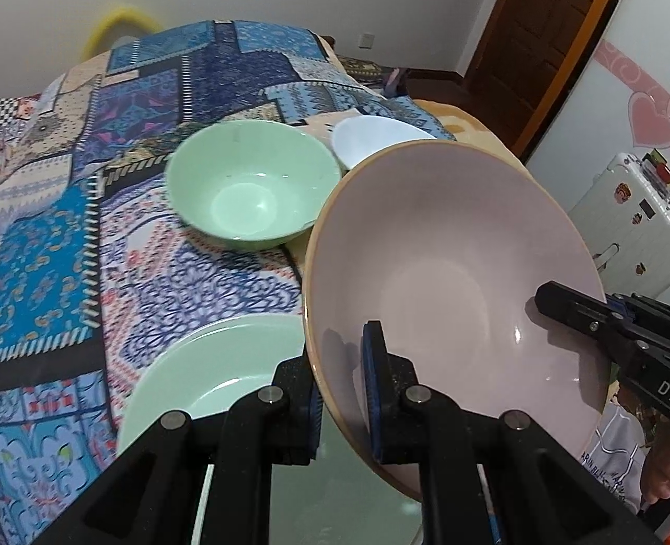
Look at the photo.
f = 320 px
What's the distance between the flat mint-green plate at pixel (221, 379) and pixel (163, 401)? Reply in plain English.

About 1.6 in.

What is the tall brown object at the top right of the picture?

It is a brown door in a frame.

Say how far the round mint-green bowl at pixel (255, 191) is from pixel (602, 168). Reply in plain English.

I get 47.8 in.

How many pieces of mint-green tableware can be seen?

Two pieces.

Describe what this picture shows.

A black gripper holds a large pale pink bowl above a surface covered with a blue patchwork cloth, where a green bowl, a green plate and a white dish are also sitting.

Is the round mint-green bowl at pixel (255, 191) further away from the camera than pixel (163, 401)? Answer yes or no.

yes

